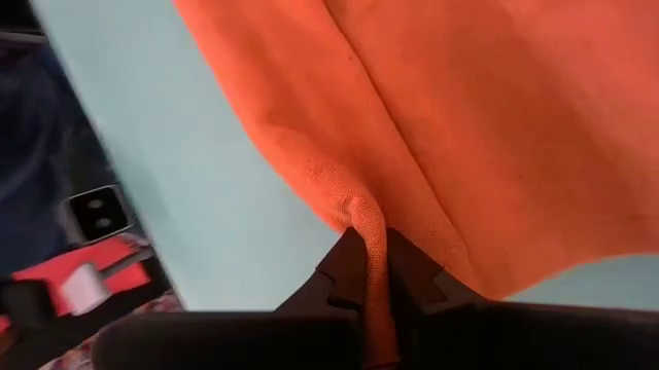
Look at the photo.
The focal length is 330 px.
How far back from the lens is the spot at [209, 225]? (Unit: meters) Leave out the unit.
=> 0.250
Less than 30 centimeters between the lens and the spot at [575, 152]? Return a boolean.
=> True
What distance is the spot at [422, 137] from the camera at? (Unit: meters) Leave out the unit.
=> 0.127
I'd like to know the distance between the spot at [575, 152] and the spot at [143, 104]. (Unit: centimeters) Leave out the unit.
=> 26.9
